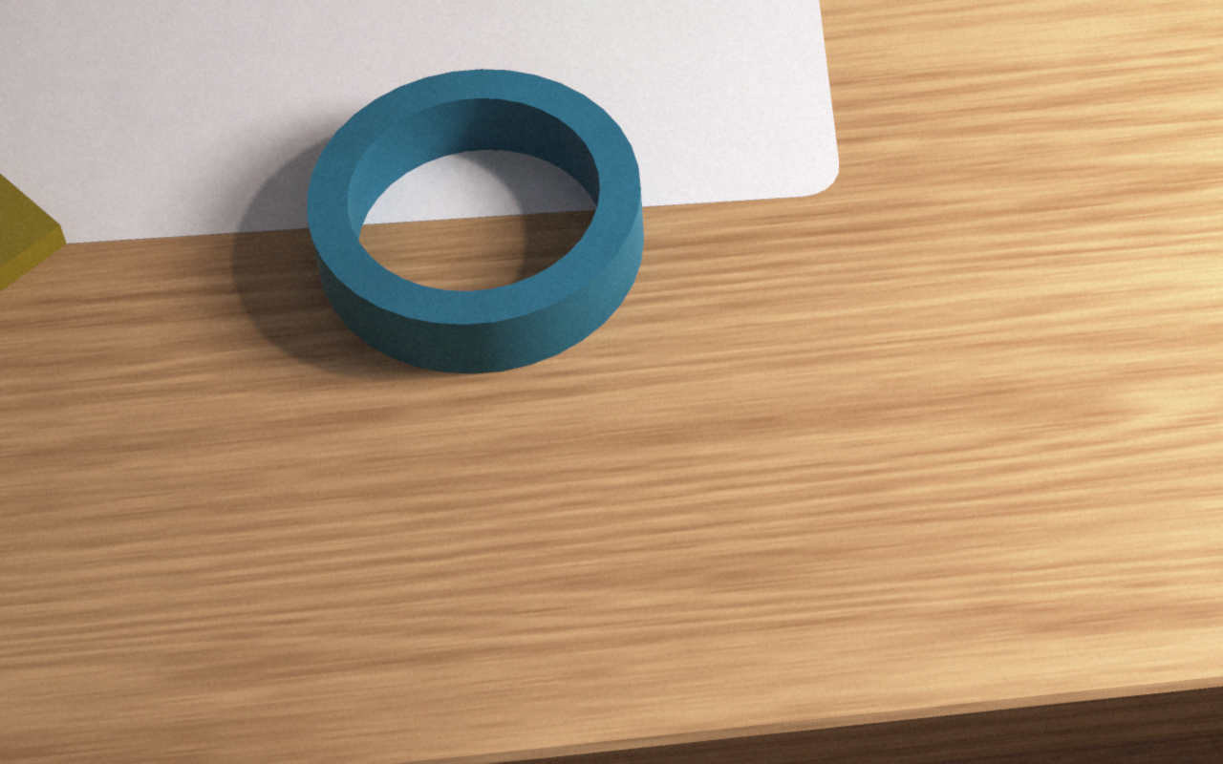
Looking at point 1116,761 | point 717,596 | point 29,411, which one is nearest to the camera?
point 717,596

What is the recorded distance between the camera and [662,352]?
0.786 m

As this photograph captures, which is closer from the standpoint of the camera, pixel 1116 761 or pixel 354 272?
pixel 354 272

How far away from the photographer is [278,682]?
2.378ft

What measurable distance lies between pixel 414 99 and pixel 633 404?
12.3cm

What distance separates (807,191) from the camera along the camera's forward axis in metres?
0.820

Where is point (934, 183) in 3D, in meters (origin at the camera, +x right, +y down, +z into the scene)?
(0.100, -0.061, 0.819)

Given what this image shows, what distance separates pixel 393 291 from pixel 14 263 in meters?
0.124

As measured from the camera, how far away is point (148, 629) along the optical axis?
2.418 feet

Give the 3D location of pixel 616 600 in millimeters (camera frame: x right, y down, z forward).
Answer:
(1, 61, 735)

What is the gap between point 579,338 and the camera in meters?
0.788

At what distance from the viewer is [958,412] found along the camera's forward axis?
767mm

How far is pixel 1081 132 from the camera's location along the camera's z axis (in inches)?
32.64

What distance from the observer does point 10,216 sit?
817 mm

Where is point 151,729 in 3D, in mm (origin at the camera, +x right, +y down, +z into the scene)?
(-125, 94, 718)

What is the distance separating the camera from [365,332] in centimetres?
78.8

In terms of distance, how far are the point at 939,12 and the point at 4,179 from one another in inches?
11.97

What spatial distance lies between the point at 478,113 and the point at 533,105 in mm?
19

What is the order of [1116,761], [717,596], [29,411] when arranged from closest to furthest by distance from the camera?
1. [717,596]
2. [29,411]
3. [1116,761]

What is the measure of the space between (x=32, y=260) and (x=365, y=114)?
0.367 ft

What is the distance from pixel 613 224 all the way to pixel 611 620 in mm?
124

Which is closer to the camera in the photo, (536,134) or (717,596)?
(717,596)
